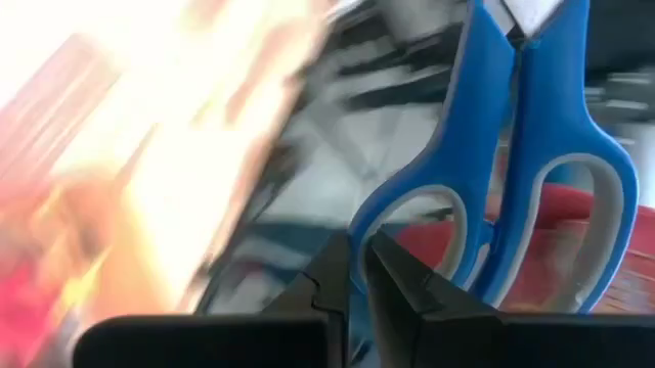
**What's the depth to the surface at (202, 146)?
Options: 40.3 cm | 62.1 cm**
40.3 cm

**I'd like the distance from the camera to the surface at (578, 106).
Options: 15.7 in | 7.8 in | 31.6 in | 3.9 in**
3.9 in

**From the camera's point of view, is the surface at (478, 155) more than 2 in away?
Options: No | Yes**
Yes

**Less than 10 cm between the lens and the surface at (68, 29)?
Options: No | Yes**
No

